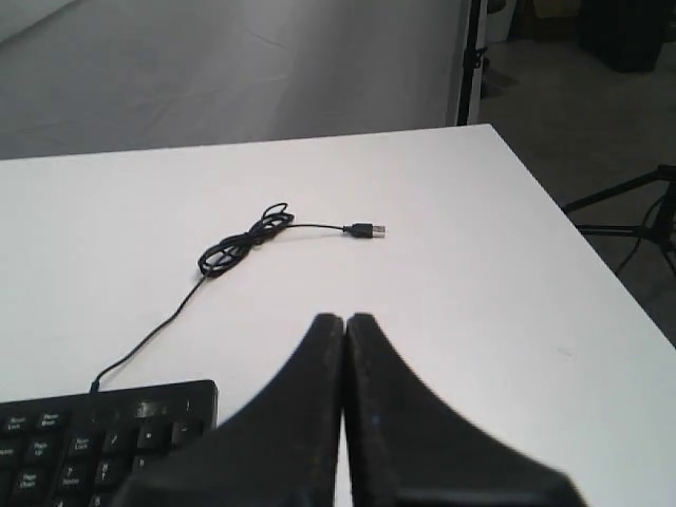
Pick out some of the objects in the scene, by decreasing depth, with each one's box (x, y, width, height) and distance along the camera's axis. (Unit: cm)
black metal stand: [455, 0, 32, 126]; 116.8 cm
gray partition panel: [0, 0, 469, 158]; 109.1 cm
black USB cable: [90, 203, 296, 190]; 47.2 cm
black keyboard: [0, 380, 217, 127]; 30.3 cm

